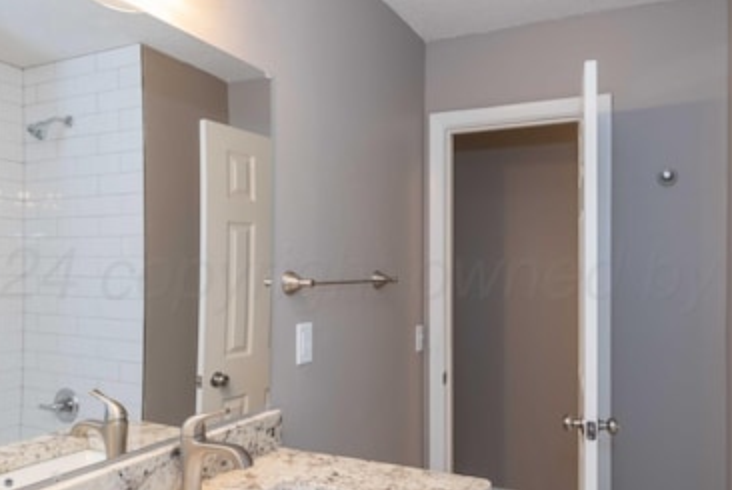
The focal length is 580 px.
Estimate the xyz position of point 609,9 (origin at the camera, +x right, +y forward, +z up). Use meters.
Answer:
(0.91, 2.21, 0.88)

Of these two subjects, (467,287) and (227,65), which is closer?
(227,65)

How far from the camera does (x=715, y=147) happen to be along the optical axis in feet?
6.70

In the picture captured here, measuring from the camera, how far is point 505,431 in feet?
10.6

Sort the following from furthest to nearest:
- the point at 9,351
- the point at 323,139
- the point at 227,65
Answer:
1. the point at 323,139
2. the point at 227,65
3. the point at 9,351

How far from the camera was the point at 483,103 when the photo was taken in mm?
2426

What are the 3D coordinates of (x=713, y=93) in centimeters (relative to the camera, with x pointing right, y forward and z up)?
(123, 206, 53)

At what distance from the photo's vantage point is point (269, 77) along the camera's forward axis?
1.55m

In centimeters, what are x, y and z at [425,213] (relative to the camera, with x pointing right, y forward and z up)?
(26, 249, 13)

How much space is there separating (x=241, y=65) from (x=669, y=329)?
1723 millimetres

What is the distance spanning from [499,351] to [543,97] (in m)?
1.52

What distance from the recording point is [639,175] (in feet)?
7.07

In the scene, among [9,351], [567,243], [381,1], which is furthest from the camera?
[567,243]

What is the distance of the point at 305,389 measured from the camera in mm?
1663

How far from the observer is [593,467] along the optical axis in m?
1.59

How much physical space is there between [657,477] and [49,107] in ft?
7.26

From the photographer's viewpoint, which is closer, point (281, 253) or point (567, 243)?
point (281, 253)

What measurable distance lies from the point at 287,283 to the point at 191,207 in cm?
40

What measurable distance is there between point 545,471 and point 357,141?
87.5 inches

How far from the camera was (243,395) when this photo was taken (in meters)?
1.40

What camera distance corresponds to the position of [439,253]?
2468 mm

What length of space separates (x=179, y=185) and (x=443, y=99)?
1.54 meters
